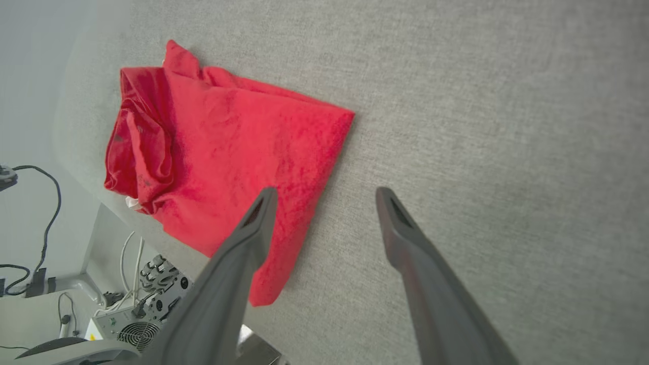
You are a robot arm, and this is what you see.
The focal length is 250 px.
Question: So how far away from us is point (343, 83) in this picture?
[A] 14 inches [B] 4 inches [C] 2 inches [D] 7 inches
Answer: [D]

Question: How much greater is the camera distance to point (196, 196) than to point (446, 180)?
[A] 4 inches [B] 7 inches [C] 12 inches [D] 2 inches
Answer: [D]

Question: Point (259, 317) from point (196, 196), distance?
[A] 8 inches [B] 5 inches
Answer: [B]

Question: Which is nearest the camera out of point (283, 151) and point (259, 317)?
[A] point (283, 151) [B] point (259, 317)
Answer: [A]

Question: Is point (481, 63) out past 8 inches from the camera?
[A] No [B] Yes
Answer: [A]

Question: What's the depth of point (551, 162) in this frame?
[A] 3 inches [B] 5 inches
Answer: [B]

